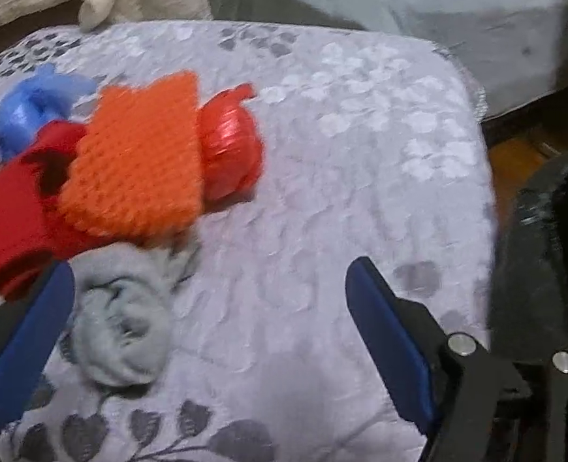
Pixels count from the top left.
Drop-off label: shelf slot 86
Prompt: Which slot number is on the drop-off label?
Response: Slot 86

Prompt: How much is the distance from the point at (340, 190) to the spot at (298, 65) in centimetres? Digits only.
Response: 16.6

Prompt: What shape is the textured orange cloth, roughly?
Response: Roughly rectangular

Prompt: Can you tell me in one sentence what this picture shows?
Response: Several crumpled cloths and small bundles in orange, red, blue and grey sit on a pale floral fabric, with my gripper's fingers at the lower edges.

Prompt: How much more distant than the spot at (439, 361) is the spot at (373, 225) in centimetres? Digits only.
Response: 13.9

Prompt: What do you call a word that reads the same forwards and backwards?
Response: A word like that is called a palindrome.

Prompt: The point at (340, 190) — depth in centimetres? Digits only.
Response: 24.0

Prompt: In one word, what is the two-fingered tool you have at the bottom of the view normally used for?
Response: Grasping

